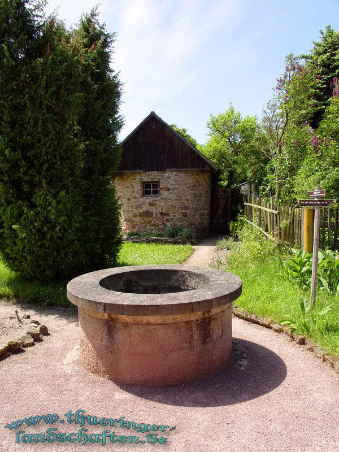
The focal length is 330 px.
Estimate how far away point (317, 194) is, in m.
4.633
